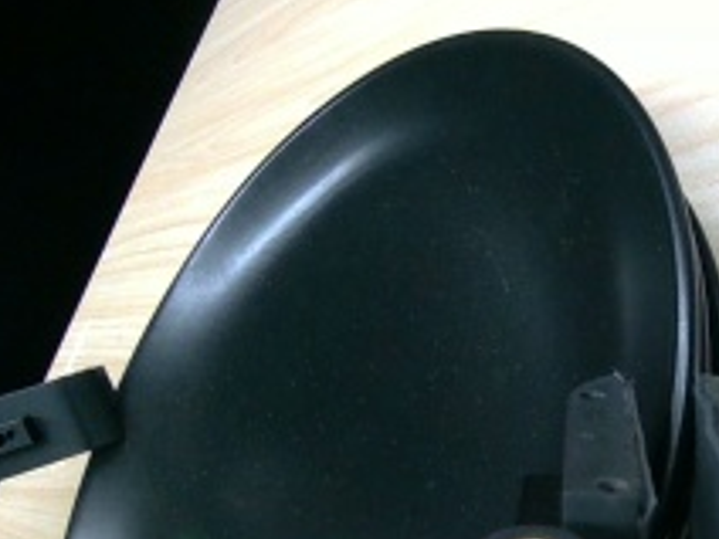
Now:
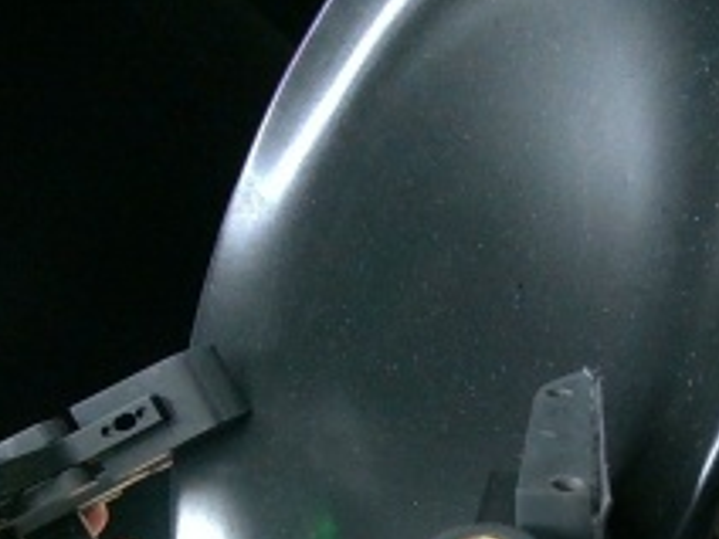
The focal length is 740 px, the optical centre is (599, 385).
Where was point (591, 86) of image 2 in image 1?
out of view
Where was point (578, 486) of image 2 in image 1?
moved
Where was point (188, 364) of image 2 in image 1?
moved
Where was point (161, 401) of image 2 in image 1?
moved
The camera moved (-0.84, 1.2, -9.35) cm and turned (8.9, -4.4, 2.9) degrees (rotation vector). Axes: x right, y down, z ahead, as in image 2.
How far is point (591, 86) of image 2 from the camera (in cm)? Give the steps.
In image 1: out of view, so can't triangulate
Estimated depth ≈ 16.3 cm
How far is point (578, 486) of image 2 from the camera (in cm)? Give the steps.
In image 1: it moved, so can't triangulate
Estimated depth ≈ 7.7 cm
